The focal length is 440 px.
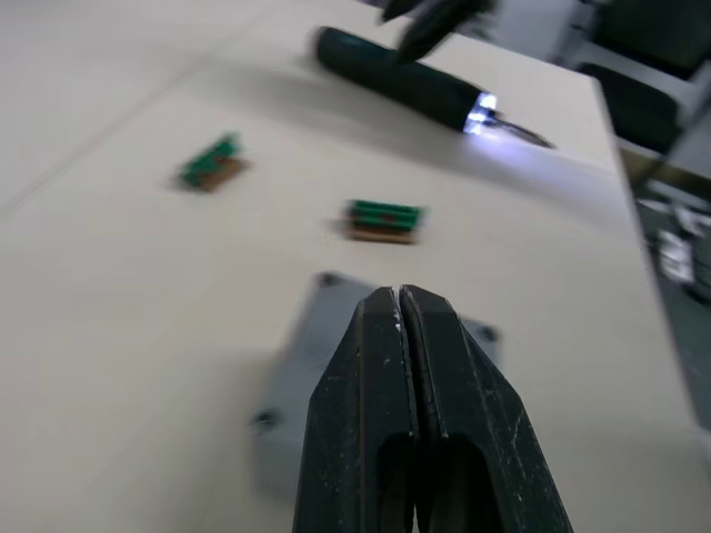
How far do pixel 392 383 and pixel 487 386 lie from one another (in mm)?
14

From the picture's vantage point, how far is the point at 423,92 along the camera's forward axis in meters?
0.369

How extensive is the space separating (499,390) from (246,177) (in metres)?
0.240

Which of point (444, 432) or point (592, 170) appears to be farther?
point (592, 170)

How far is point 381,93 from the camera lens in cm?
38.9

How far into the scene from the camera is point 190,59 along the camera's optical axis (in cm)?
37.5

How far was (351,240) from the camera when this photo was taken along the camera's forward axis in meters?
0.252

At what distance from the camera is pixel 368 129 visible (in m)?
0.343

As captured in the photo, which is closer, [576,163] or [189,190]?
[189,190]

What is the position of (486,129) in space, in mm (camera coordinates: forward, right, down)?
(380, 112, -119)

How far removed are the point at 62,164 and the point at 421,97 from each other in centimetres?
27.0

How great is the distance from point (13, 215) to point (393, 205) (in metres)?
0.205

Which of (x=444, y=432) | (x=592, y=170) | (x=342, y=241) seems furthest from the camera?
(x=592, y=170)

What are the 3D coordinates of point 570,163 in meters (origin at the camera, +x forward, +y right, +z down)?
(0.366, 0.180, -0.086)

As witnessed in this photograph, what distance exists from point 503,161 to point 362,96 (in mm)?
135

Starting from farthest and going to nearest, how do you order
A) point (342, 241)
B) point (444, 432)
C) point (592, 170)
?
1. point (592, 170)
2. point (342, 241)
3. point (444, 432)

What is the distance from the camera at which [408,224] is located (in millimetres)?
262

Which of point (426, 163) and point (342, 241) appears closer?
point (342, 241)

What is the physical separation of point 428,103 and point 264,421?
0.311 m

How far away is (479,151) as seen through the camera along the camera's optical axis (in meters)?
0.352

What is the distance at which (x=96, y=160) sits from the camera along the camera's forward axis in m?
0.263

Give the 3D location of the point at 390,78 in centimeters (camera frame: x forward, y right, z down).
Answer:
(37.4, 2.9, -16.1)

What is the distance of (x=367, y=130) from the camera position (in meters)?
0.342
